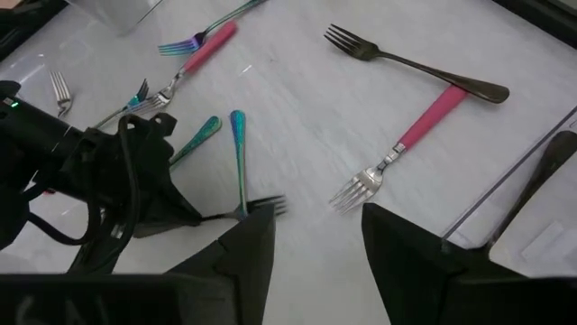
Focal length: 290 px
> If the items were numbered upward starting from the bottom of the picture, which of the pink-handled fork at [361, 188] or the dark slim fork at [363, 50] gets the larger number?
The dark slim fork
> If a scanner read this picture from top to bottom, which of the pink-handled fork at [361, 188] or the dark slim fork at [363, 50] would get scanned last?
The pink-handled fork
